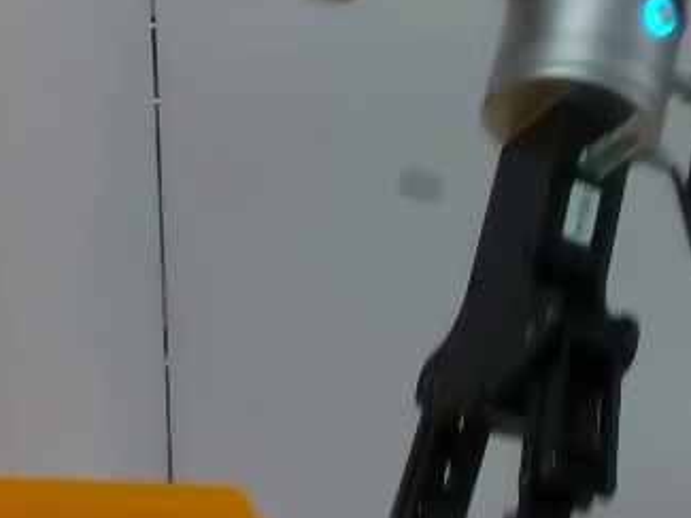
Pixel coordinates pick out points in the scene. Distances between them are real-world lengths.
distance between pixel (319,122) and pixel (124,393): 0.233 metres
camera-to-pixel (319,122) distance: 0.900 metres
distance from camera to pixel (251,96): 0.916 metres
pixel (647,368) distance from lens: 0.836 metres
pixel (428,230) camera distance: 0.878 metres
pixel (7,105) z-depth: 0.777 metres
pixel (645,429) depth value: 0.837 metres
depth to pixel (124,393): 0.898 metres
